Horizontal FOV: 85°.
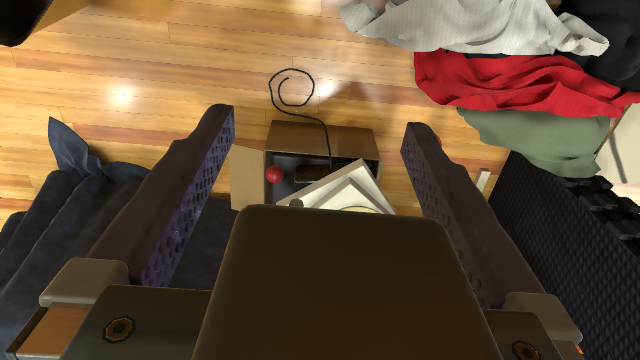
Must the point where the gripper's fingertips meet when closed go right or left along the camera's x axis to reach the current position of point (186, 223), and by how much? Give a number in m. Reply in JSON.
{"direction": "left", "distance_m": 0.041}

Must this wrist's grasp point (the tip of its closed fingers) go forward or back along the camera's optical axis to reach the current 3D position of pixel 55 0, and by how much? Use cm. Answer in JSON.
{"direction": "forward", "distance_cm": 54.1}

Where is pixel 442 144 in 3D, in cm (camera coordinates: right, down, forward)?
(41.5, -12.0, 117.7)

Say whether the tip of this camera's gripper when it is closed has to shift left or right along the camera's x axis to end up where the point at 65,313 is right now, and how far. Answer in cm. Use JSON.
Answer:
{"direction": "left", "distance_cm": 4.8}

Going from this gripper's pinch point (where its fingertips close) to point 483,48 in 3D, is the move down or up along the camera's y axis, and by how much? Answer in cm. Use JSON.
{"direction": "up", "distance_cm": 28.9}

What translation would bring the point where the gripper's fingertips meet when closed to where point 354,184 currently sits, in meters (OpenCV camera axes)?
(0.085, 0.035, 0.690)

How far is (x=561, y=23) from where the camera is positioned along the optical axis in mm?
835

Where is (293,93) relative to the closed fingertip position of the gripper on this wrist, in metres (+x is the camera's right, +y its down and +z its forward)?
(-0.082, -0.244, 0.912)

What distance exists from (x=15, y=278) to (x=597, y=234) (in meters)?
1.43

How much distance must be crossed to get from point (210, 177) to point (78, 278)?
0.206 ft

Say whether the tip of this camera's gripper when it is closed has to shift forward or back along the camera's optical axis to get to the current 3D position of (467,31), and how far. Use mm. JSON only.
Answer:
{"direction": "forward", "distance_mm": 664}

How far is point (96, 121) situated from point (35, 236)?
390mm

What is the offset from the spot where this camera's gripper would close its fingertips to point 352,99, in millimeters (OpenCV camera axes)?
(102, -228, 922)

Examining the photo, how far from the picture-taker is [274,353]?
0.107 feet

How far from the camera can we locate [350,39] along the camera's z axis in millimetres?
990

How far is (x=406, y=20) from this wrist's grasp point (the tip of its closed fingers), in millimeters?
831

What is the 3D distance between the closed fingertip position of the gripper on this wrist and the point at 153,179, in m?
0.08

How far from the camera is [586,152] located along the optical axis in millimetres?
893

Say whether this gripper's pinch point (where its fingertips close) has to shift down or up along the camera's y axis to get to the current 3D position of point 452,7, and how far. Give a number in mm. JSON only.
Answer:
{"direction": "up", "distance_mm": 390}

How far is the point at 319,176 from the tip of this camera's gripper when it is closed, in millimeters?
766
